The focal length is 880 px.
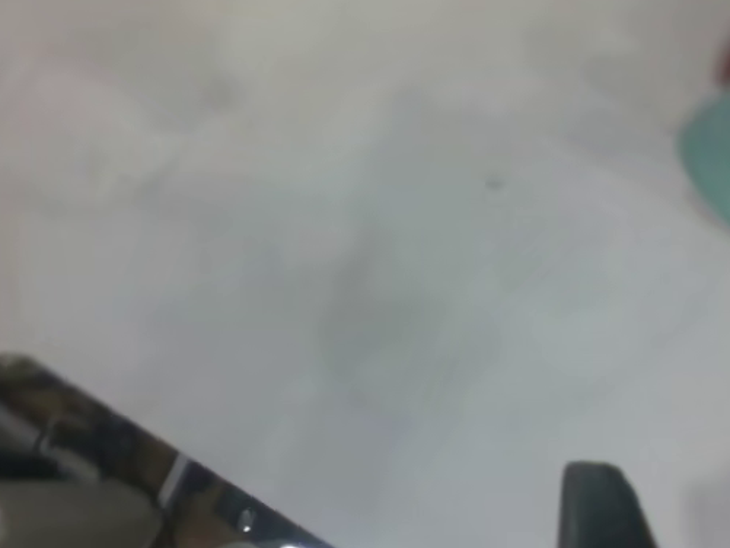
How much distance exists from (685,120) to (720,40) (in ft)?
0.169

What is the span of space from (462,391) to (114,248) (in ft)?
0.883

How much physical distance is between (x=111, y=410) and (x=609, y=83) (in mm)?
382

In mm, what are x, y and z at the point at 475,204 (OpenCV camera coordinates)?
(68, -43, 548)

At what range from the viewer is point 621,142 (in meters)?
0.527

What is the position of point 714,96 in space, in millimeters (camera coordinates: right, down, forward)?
(202, -102, 516)

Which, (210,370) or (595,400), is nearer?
(595,400)

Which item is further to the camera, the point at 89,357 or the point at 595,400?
the point at 89,357

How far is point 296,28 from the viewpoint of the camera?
24.40 inches

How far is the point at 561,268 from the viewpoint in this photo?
521 millimetres

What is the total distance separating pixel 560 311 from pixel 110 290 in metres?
0.308

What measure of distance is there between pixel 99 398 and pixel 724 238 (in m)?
0.407

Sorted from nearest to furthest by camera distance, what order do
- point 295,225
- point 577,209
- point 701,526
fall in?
point 701,526 → point 577,209 → point 295,225

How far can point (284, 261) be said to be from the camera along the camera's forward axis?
1.906 feet

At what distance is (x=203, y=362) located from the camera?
583 mm

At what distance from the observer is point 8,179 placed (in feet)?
2.199

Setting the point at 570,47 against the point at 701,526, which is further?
the point at 570,47

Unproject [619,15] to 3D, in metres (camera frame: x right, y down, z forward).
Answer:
(0.155, -0.157, 0.546)

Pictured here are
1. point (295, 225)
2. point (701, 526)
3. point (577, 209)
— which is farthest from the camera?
point (295, 225)

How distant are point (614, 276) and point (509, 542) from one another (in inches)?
6.44

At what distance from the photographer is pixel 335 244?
572 mm

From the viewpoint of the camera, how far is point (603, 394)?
0.497 m

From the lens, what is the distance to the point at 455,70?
573 millimetres
